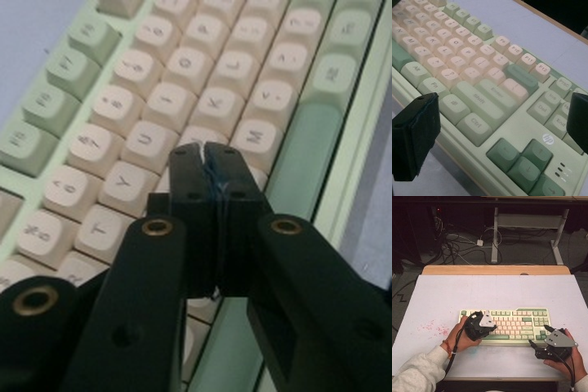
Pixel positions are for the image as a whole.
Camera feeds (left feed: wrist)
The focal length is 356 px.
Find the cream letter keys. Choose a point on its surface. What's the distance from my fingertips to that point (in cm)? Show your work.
Where the fingertips would meet: at (199, 180), depth ~ 10.8 cm
Cream letter keys: at (147, 146), depth ~ 13.3 cm
Ahead = object depth - fingertip depth = 13.3 - 10.8 = 2.5 cm
Right of the fingertips ~ -1.8 cm
Down from the fingertips ~ -1.4 cm
Distance = sqrt(ahead**2 + right**2 + down**2) = sqrt(2.5**2 + (-1.8)**2 + (-1.4)**2) = 3.4 cm
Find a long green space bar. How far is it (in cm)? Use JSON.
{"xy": [301, 154], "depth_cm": 12.4}
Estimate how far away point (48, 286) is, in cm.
6.5
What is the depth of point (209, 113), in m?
0.14
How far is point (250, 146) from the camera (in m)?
0.13
